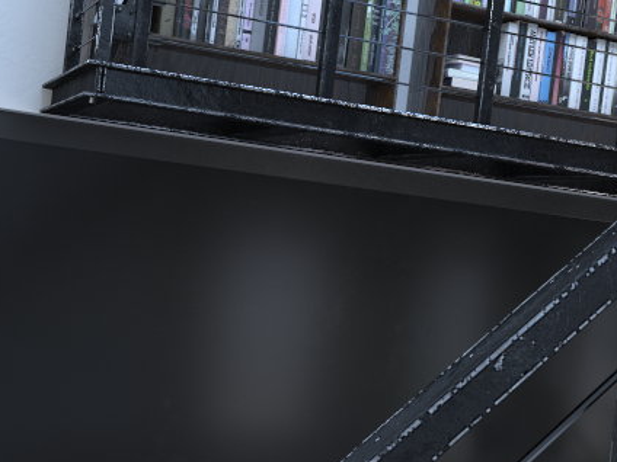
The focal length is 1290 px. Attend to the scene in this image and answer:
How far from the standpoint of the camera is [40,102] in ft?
14.4

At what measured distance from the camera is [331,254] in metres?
4.83

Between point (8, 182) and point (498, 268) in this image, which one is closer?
point (8, 182)

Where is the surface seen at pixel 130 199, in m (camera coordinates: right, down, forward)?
(-0.61, -0.11, 4.59)

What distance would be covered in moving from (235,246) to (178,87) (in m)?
1.22

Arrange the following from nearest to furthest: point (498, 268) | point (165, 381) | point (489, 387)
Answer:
point (489, 387) → point (165, 381) → point (498, 268)

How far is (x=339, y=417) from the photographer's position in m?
4.86

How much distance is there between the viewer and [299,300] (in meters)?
4.79

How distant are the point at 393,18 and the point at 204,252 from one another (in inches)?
42.0

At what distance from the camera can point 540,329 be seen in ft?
2.87

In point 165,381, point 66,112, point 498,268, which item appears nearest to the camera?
point 66,112

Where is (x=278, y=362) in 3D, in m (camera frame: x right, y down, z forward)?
(-0.11, 0.49, 4.78)

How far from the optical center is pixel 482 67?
3.87 m

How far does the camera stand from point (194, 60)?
4.51m

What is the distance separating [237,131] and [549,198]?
1.35 metres

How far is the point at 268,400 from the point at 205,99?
153 cm

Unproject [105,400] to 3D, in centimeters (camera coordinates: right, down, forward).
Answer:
(-70, 59, 458)

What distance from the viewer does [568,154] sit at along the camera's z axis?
3.96 m

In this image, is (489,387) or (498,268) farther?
(498,268)

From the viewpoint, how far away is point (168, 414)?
15.3 ft

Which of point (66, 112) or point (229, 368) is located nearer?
point (66, 112)

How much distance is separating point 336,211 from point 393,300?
1.34 feet

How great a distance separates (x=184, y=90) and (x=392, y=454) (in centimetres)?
282
